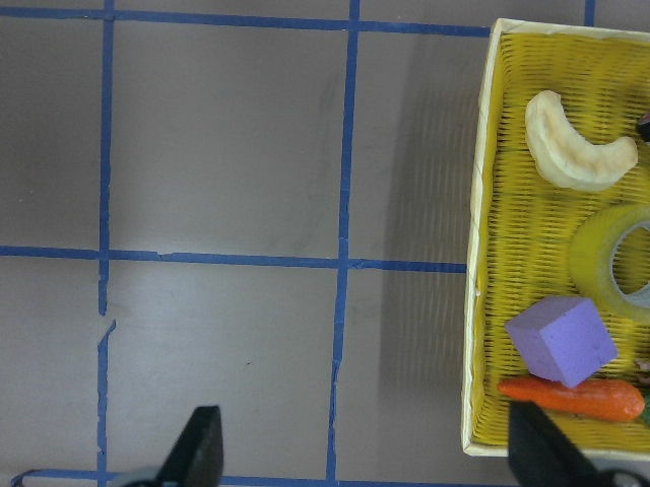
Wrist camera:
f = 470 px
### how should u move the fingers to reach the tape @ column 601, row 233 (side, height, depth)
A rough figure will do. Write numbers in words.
Right by twenty-four centimetres / up by four centimetres / forward by twenty-eight centimetres

